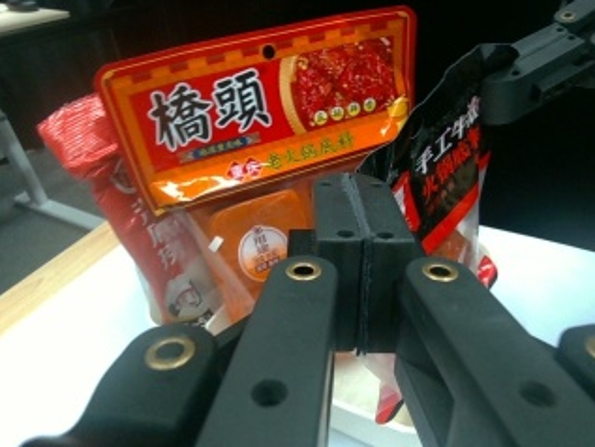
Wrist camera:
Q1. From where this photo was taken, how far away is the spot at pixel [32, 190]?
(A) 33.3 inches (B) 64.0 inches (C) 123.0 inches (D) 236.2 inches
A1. (B) 64.0 inches

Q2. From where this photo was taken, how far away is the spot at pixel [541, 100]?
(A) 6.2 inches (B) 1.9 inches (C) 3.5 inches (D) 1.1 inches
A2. (A) 6.2 inches

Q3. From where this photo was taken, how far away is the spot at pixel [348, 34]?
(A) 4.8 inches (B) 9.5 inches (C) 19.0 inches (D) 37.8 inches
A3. (B) 9.5 inches

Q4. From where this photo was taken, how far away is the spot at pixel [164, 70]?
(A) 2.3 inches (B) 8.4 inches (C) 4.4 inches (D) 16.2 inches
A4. (B) 8.4 inches

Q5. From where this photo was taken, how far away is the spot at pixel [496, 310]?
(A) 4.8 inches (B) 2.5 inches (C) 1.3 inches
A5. (B) 2.5 inches

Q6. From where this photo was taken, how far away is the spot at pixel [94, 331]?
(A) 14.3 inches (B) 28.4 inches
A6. (A) 14.3 inches

